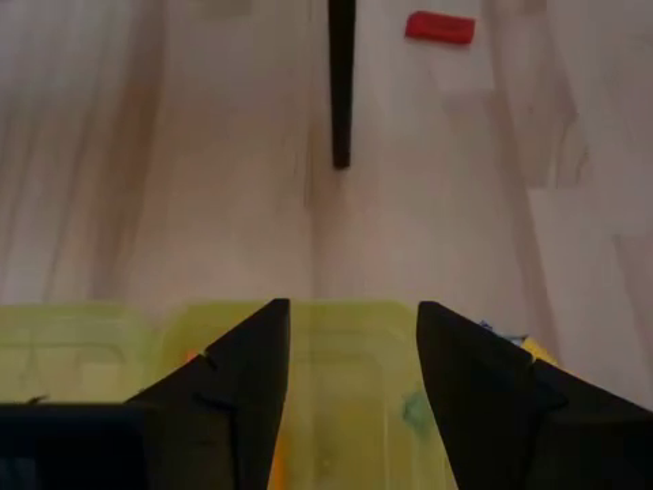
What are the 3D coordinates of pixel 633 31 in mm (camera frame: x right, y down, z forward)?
(231, -160, 332)

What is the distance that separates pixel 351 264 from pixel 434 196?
2.80 inches

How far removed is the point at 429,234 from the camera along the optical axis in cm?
27.4

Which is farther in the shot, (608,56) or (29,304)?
(608,56)

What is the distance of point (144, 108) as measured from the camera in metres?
0.318

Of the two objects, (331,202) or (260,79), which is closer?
(331,202)

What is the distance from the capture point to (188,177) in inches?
11.59

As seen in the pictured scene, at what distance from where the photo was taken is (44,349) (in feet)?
0.824

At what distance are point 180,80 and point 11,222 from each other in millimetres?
152

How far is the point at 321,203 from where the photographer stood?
284 millimetres

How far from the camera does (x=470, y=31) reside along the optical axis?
330mm

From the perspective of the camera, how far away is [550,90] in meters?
0.314

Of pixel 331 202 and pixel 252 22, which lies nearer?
pixel 331 202

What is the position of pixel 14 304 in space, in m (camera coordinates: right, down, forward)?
(-0.190, 0.036, 0.262)

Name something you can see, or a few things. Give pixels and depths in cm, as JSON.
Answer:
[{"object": "red block", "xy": [440, 27], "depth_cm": 33.2}]

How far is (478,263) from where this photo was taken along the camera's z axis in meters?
0.266

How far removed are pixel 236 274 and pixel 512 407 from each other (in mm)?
218

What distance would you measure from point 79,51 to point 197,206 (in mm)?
178
